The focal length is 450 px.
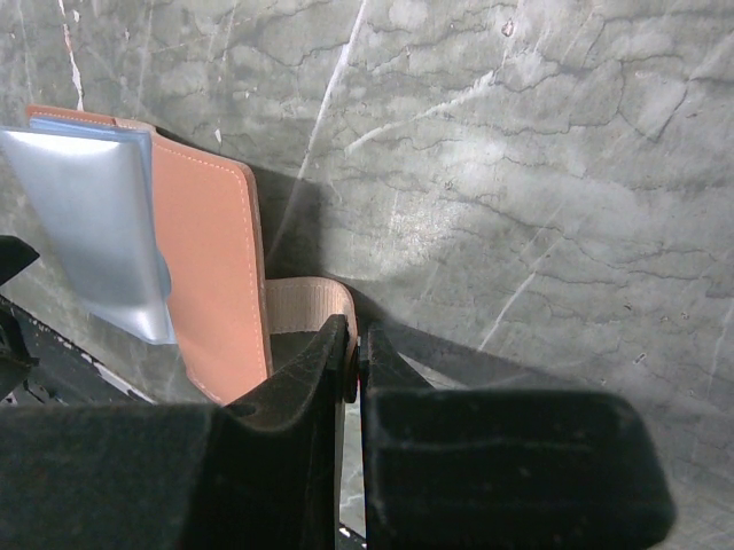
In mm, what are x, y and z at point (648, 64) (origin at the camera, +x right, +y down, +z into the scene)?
(55, -41, 89)

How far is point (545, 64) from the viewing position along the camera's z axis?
98 millimetres

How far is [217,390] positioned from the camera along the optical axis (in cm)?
18.2

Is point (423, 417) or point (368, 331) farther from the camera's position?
point (368, 331)

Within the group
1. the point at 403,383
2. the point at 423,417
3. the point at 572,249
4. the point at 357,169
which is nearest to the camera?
the point at 423,417

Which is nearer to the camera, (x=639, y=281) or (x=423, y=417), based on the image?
(x=423, y=417)

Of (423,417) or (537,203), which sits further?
(537,203)

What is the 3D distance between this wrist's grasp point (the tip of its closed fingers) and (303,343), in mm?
35

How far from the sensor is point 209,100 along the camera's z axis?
0.503ft

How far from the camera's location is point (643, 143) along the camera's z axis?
0.09 metres

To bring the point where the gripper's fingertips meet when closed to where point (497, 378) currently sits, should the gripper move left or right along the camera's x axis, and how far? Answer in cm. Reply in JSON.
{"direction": "right", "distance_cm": 3.9}

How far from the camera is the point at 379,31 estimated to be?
0.376 feet

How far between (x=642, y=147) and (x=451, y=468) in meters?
0.09

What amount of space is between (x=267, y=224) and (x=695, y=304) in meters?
0.13

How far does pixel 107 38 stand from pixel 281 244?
0.343ft

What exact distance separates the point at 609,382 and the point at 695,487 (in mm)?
35

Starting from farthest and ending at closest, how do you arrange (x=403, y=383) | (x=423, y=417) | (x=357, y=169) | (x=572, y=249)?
(x=357, y=169) → (x=572, y=249) → (x=403, y=383) → (x=423, y=417)

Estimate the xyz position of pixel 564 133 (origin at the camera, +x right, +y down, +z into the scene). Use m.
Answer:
(0.043, -0.031, 0.101)

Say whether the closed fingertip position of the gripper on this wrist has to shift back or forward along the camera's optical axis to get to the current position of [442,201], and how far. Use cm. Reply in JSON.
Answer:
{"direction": "back", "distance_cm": 2.7}

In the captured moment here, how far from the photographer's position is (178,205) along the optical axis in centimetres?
15.5

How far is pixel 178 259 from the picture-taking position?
0.17m

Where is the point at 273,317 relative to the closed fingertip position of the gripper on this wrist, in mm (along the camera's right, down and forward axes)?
(-33, 0, 11)

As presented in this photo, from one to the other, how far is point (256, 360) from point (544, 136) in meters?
0.11

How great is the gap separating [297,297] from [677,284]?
0.11m

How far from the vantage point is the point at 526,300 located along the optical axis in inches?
4.75

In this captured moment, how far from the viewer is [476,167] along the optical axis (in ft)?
0.38

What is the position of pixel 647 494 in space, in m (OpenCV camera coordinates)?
(0.018, 0.015, 0.030)
